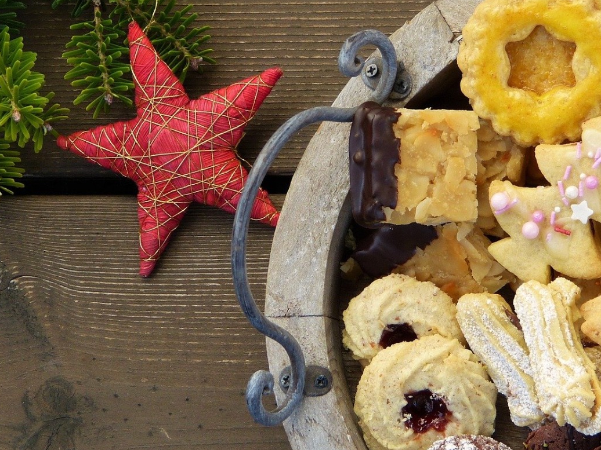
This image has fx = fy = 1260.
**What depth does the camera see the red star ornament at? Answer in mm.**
444 mm

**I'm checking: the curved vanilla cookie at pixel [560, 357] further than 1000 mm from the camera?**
no

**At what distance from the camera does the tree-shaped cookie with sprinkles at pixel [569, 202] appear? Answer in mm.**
411 mm

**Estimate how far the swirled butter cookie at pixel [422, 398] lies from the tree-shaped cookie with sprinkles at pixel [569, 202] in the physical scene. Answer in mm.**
81 mm

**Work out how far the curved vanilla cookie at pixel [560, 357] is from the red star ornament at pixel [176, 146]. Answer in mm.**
154 mm

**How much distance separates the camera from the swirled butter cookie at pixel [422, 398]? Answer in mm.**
421 mm

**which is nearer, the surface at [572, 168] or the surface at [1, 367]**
the surface at [572, 168]

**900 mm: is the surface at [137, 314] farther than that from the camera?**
no

